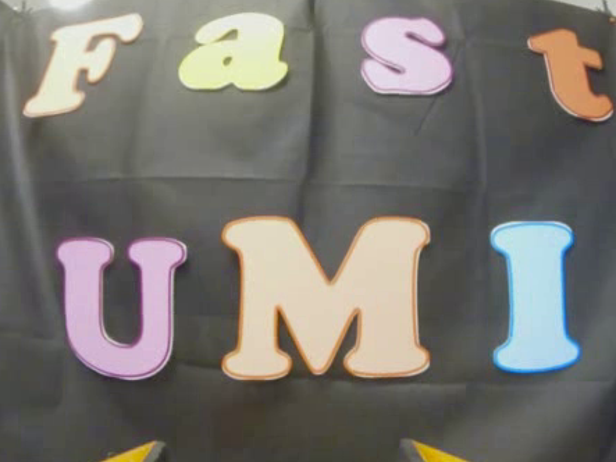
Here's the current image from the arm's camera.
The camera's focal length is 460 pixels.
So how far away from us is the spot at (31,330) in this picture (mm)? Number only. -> 746
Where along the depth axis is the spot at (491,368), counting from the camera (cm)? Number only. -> 72.8
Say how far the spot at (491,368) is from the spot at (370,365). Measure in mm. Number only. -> 225
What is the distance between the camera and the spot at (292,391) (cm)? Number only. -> 75.1
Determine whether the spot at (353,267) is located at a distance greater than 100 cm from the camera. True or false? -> False
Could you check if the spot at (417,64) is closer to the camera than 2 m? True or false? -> True
